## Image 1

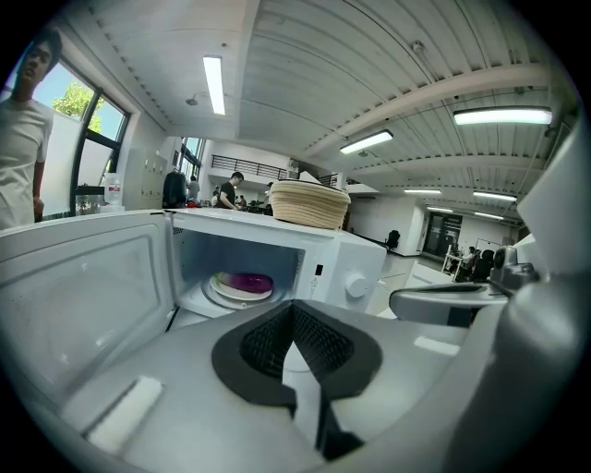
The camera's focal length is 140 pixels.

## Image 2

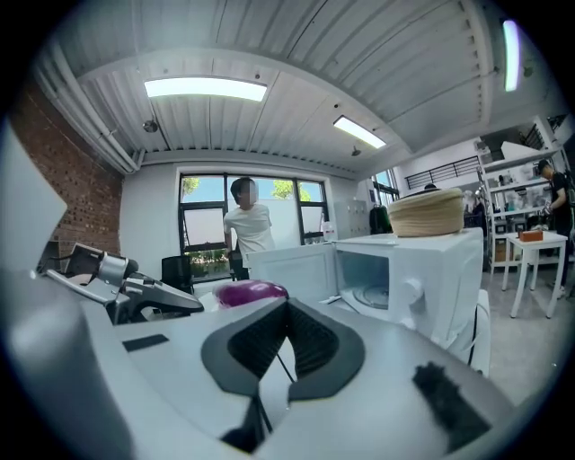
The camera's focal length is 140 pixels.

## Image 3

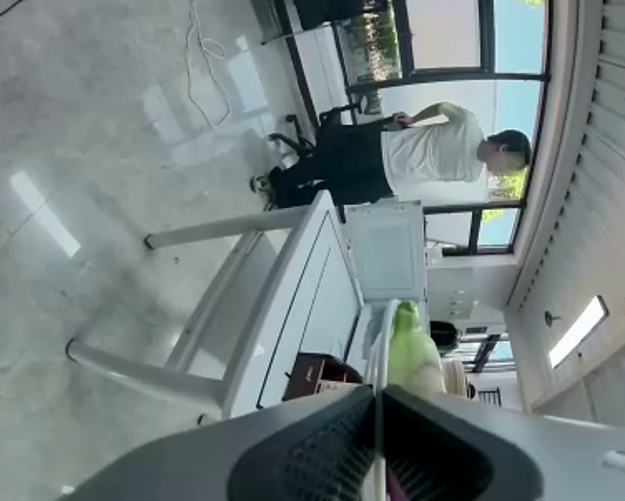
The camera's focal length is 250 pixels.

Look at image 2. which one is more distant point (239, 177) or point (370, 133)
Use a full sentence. Of point (239, 177) and point (370, 133), the one sitting further away is point (239, 177).
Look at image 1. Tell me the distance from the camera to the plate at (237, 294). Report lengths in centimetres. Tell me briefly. The plate at (237, 294) is at a depth of 33 cm.
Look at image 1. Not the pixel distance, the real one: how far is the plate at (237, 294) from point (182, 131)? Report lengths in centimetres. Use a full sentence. The segment joining the plate at (237, 294) and point (182, 131) has a length of 417 cm.
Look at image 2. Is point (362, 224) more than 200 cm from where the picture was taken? Yep.
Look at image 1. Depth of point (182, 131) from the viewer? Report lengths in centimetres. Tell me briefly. Point (182, 131) sits 235 cm from the camera.
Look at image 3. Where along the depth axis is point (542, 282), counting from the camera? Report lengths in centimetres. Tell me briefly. The z-distance from the camera to point (542, 282) is 263 cm.
